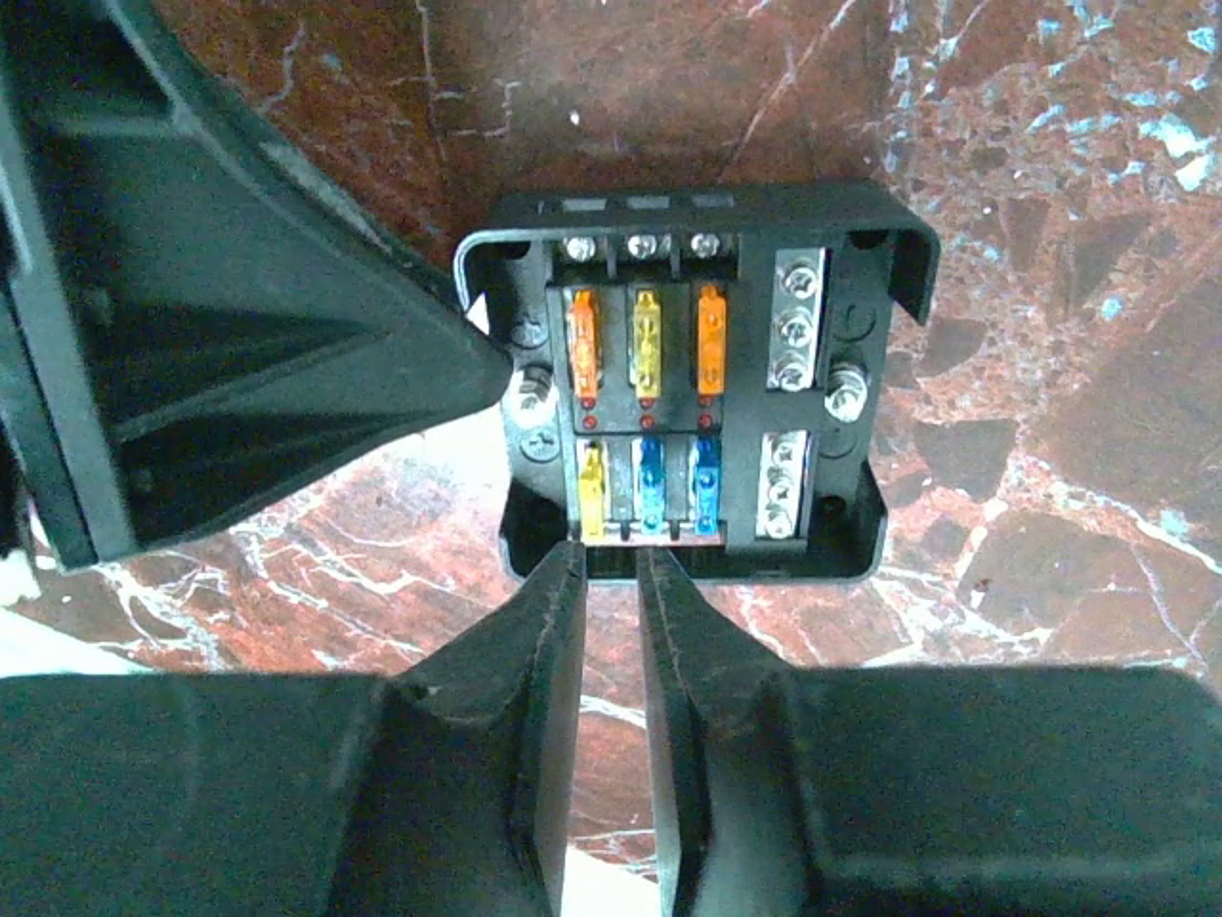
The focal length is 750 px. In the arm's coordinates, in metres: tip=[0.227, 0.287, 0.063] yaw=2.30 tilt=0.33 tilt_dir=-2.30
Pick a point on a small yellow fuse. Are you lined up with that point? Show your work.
Small yellow fuse: at (592, 476)
Spot straight below the gripper: (595, 493)
Error right in the image ≈ -0.001 m
Error up in the image ≈ 0.003 m
Image right, in the arm's axes = (cos(yaw), sin(yaw)) = (cos(2.30), sin(2.30)) = (-0.666, 0.746)
Image up, in the arm's axes = (-sin(yaw), cos(yaw)) = (-0.746, -0.666)
Move = error right · image right + error up · image up = -0.001 · (-0.666, 0.746) + 0.003 · (-0.746, -0.666) = (-0.002, -0.003) m
Goal = tip + move = (0.227, 0.287) + (-0.002, -0.003) = (0.225, 0.284) m
Distance to move = √((-0.002)² + (-0.003)²) = 0.004 m
Lined up (within 0.02 m)? 0.004 < 0.02, so yes
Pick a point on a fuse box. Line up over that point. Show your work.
Fuse box: at (694, 335)
Spot straight below the gripper: (595, 493)
Error right in the image ≈ 0.020 m
Error up in the image ≈ 0.037 m
Image right, in the arm's axes = (cos(yaw), sin(yaw)) = (cos(2.30), sin(2.30)) = (-0.666, 0.746)
Image up, in the arm's axes = (-sin(yaw), cos(yaw)) = (-0.746, -0.666)
Move = error right · image right + error up · image up = 0.020 · (-0.666, 0.746) + 0.037 · (-0.746, -0.666) = (-0.041, -0.010) m
Goal = tip + move = (0.227, 0.287) + (-0.041, -0.010) = (0.186, 0.277) m
Distance to move = √((-0.041)² + (-0.010)²) = 0.042 m
Already lined up (within 0.02 m)? 0.042 ≥ 0.02, so no
